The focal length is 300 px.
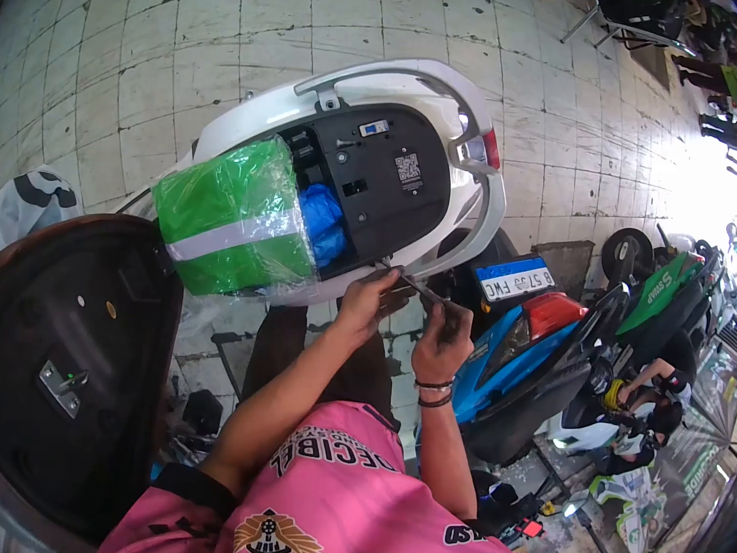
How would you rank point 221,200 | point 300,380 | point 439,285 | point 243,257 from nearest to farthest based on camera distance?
point 300,380
point 221,200
point 243,257
point 439,285

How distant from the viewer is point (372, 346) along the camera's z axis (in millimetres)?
741

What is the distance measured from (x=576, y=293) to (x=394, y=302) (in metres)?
2.019

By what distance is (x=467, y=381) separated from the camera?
2.735 feet

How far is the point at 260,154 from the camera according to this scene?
40.5cm

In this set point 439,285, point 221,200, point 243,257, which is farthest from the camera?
point 439,285

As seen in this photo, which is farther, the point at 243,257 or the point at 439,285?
the point at 439,285

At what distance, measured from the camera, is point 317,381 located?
39.2 centimetres

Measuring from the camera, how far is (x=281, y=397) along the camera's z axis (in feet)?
1.174

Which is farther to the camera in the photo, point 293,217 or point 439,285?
point 439,285

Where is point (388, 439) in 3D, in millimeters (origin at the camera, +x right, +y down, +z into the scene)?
(36, 282, 462)

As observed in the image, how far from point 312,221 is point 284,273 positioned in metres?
0.101

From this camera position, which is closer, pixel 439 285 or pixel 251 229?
pixel 251 229

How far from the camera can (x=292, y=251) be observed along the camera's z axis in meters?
0.483

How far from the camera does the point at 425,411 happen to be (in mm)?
423

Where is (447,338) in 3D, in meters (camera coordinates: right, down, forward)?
(0.117, 0.091, 0.427)

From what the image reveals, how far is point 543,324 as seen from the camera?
0.635 metres

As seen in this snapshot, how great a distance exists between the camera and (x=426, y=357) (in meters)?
0.413

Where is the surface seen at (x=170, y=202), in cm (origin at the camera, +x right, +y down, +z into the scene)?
(-32.7, -12.3, 40.4)

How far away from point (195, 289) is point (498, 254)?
851 millimetres

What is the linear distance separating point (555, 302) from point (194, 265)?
0.821 metres

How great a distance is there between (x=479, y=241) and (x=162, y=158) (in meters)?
1.261

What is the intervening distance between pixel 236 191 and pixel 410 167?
0.283m
